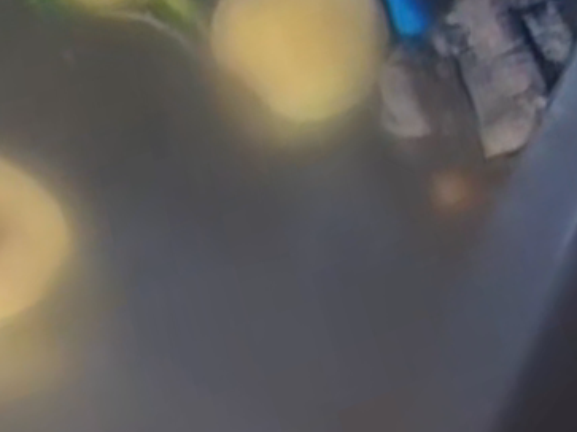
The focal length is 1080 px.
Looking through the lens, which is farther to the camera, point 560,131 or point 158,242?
point 158,242

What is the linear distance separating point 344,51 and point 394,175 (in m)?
0.06

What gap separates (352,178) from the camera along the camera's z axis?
0.43 m

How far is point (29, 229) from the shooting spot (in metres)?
0.39

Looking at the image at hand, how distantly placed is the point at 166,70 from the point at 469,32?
0.418 ft

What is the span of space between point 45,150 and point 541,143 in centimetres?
19.4

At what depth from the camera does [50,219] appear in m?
0.39

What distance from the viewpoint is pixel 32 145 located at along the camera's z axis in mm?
433

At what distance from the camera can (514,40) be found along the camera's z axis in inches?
16.94

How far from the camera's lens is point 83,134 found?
43.8 cm

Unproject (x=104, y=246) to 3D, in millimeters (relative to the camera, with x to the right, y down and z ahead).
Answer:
(-71, 12, 415)

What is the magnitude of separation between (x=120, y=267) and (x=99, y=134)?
6.2 centimetres

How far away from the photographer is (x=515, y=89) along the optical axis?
42.8 centimetres

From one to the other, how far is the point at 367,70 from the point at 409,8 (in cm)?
3.1

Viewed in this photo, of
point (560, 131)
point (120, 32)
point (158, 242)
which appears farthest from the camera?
point (120, 32)

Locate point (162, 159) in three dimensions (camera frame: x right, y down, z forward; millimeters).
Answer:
(-51, -23, 435)

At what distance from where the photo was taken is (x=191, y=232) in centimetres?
41.8

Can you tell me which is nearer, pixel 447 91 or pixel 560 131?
pixel 560 131

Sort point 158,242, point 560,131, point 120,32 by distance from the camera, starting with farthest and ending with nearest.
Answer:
point 120,32 → point 158,242 → point 560,131

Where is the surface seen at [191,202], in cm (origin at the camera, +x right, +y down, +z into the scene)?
(-3.8, -0.5, 42.6)

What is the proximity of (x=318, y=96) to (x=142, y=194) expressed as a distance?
0.267 ft

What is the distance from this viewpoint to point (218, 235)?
1.365ft
